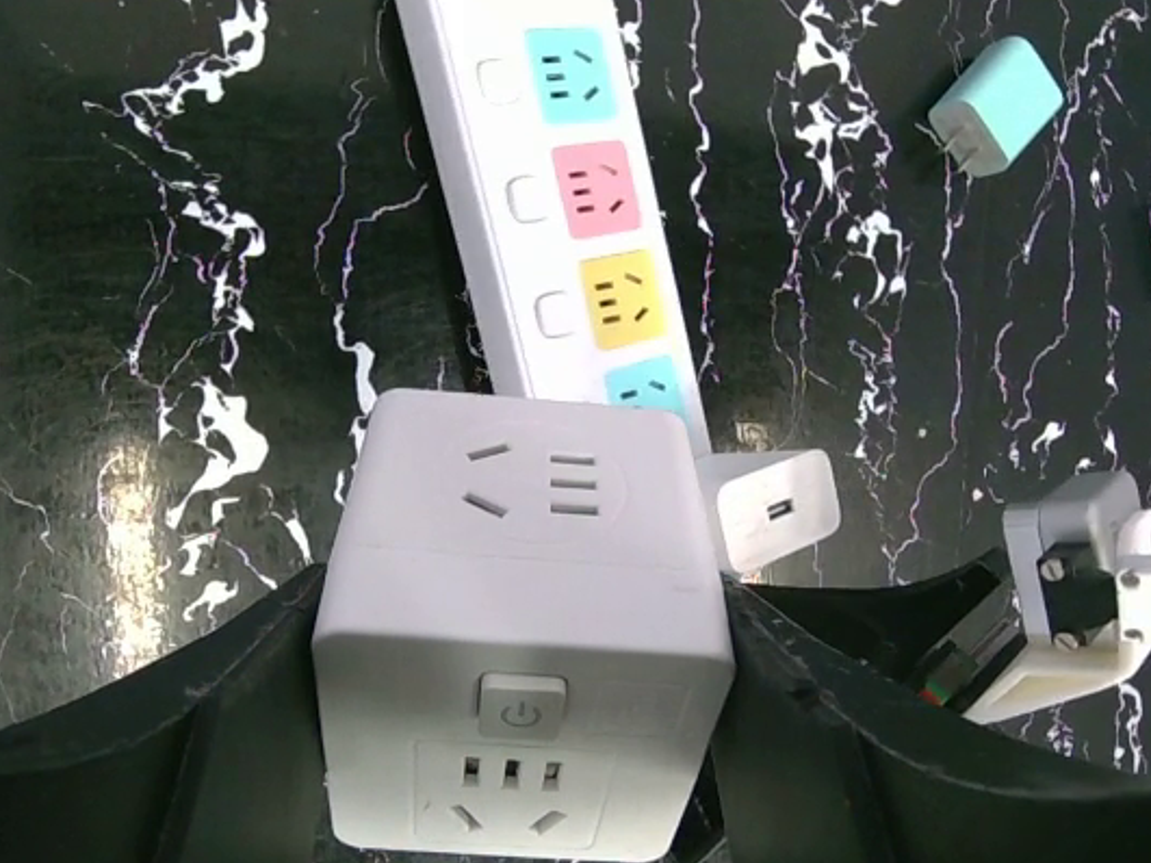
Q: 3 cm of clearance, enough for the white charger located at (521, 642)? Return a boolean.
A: False
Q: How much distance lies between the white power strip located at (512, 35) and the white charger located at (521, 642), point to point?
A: Roughly 25.2 cm.
